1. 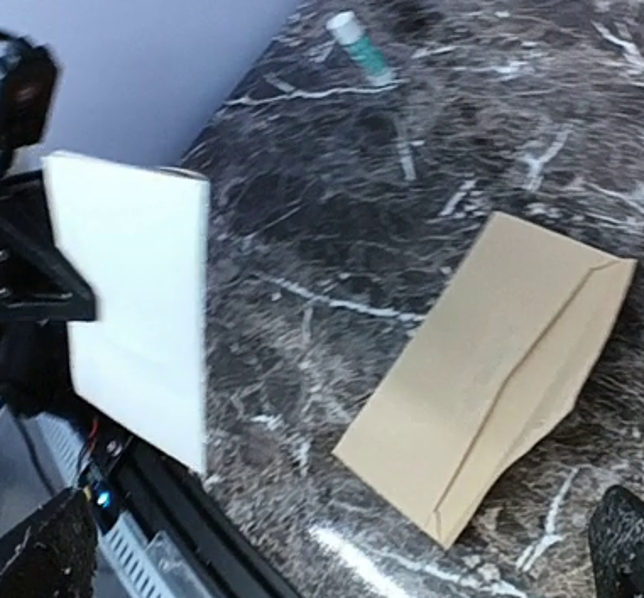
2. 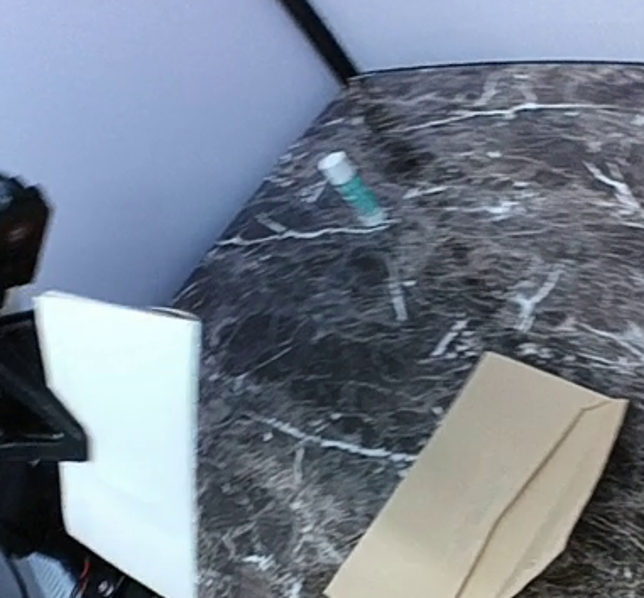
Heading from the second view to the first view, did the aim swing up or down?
Down.
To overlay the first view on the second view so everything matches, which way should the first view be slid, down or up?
Down.
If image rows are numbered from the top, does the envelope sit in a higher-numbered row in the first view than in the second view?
No.
